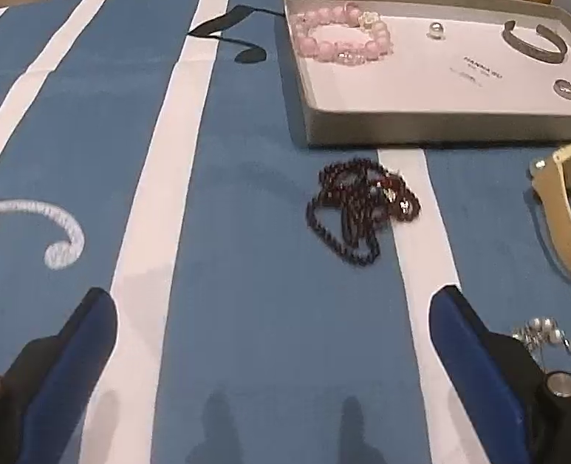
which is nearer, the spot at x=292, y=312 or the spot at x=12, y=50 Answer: The spot at x=292, y=312.
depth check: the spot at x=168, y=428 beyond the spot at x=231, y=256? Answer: No.
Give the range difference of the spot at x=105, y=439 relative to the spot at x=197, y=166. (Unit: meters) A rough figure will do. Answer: Approx. -0.09 metres.
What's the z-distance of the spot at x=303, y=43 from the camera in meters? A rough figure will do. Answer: Approx. 0.32 metres.
